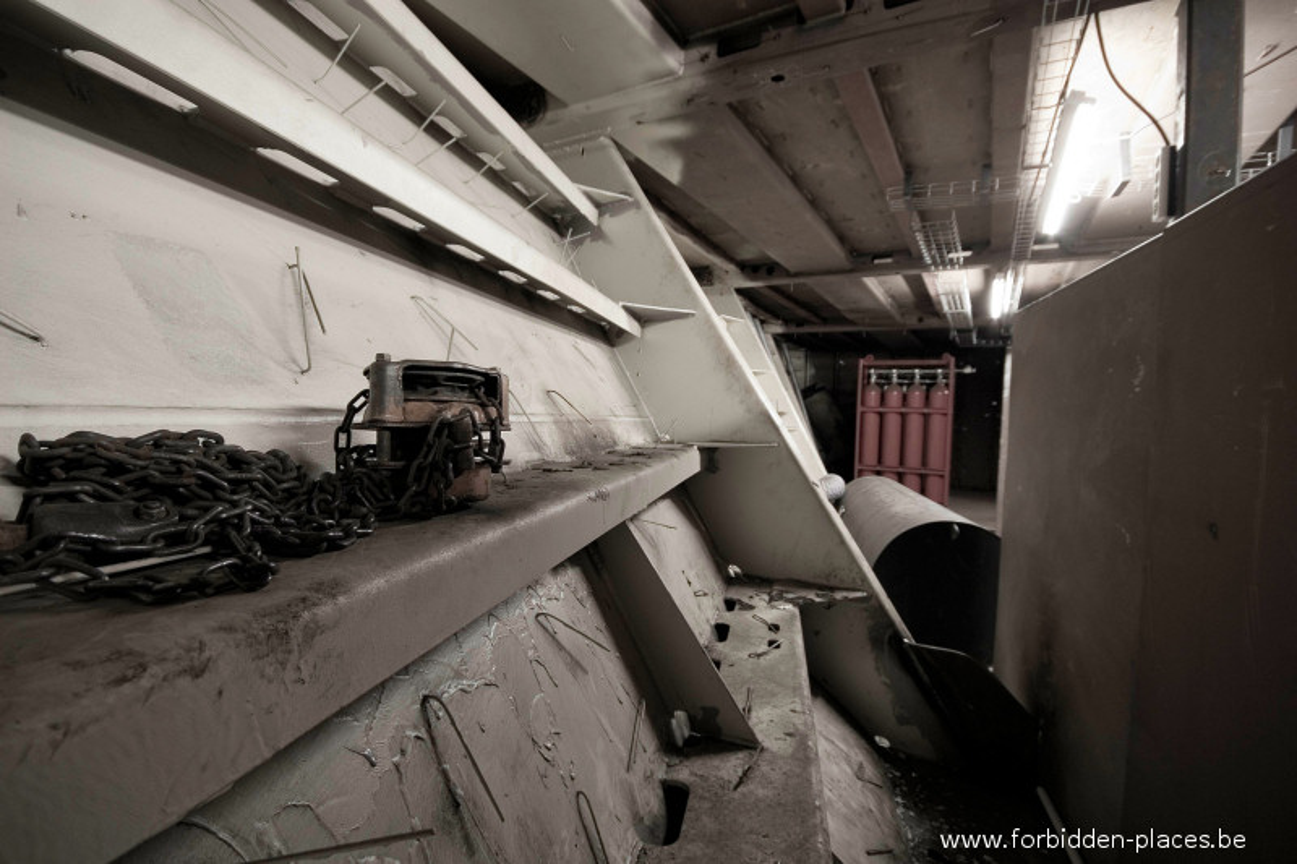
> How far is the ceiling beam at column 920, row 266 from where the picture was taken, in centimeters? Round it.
The camera is 463 cm from the ceiling beam at column 920, row 266.
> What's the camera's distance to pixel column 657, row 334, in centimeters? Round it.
Approximately 278 cm.
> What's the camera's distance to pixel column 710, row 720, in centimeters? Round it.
Somewhere near 171 cm.
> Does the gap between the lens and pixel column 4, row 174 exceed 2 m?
no
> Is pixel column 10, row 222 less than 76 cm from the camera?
no
